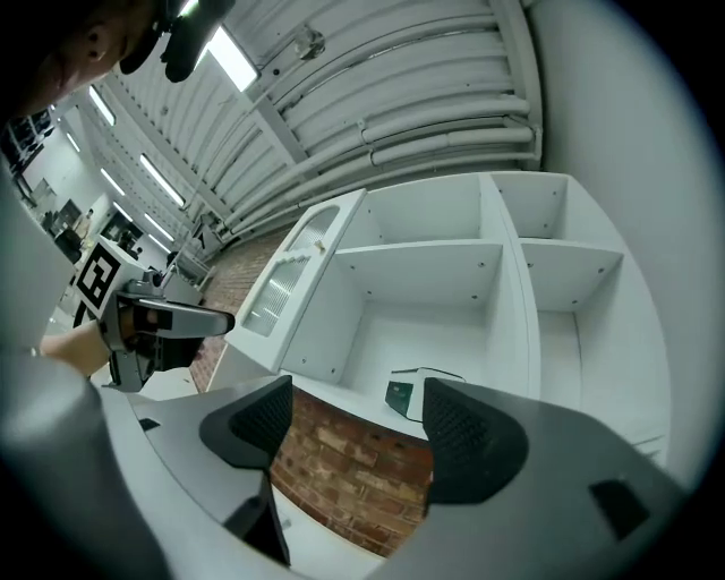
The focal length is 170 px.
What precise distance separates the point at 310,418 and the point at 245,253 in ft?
7.639

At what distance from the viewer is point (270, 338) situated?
0.359 metres

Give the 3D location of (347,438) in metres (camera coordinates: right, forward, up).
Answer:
(-0.040, 0.450, -0.468)

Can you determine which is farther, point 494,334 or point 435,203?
point 435,203

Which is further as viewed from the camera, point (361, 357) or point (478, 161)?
point (478, 161)

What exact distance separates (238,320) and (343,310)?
0.339 m

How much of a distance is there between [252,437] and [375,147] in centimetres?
144.2

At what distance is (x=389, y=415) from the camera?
0.221m

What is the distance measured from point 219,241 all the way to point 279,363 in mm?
3703

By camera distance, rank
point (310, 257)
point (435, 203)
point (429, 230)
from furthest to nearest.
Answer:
point (429, 230), point (435, 203), point (310, 257)

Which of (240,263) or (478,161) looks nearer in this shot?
(478,161)

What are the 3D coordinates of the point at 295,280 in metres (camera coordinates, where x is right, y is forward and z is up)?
(-0.179, 0.456, 0.036)

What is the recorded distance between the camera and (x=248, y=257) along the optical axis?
74.14 inches

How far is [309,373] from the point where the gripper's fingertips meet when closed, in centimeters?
34.3

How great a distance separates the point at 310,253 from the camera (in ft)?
1.569

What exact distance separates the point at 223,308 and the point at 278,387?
189.3 cm

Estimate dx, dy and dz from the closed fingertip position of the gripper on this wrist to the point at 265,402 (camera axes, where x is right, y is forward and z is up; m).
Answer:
(-0.032, -0.048, 0.008)

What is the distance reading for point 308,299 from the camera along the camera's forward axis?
15.37 inches

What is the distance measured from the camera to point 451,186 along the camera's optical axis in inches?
18.47

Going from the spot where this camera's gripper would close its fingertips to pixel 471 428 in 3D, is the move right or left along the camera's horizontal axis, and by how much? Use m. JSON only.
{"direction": "right", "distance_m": 0.048}

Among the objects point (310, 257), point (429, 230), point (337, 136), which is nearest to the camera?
point (310, 257)

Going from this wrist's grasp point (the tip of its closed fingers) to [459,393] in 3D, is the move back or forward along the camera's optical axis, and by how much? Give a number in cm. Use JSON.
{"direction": "back", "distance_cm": 4.6}

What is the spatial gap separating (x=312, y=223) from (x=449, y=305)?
0.576 metres

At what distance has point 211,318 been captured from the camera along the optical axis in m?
0.144

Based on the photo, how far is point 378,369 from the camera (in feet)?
1.579

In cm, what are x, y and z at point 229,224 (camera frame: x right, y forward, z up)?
(-205.7, 221.1, 108.1)

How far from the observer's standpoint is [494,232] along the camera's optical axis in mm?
331
